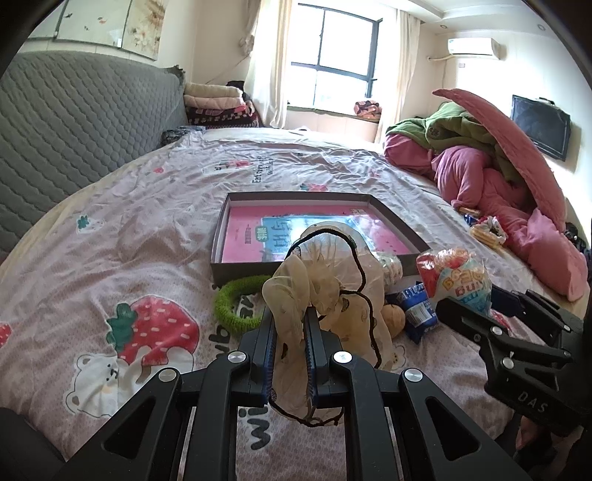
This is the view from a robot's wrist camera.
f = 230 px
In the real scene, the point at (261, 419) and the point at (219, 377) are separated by 11.4 centimetres, point to point.
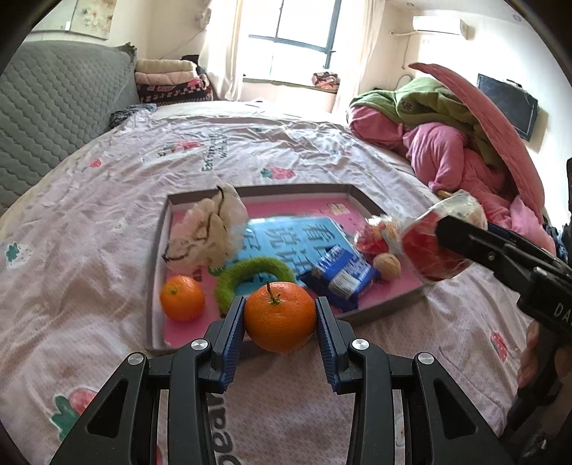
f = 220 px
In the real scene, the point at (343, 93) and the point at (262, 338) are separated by 315.1 centimetres, point to point.
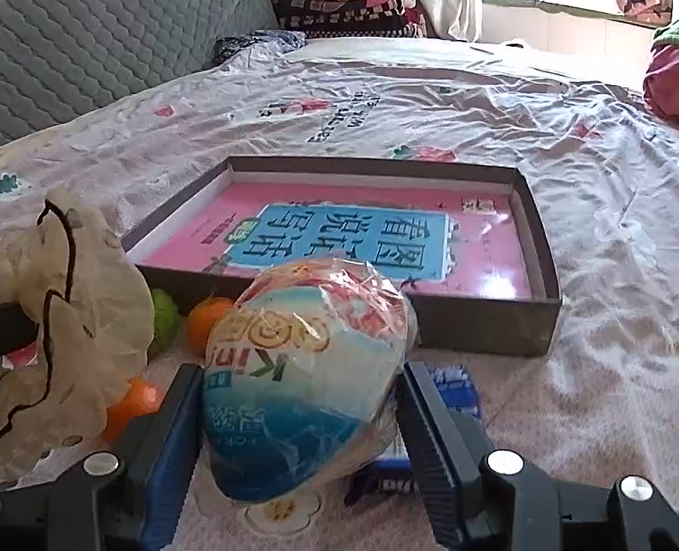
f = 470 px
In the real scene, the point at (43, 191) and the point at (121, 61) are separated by 66.5 centimetres, point to point.
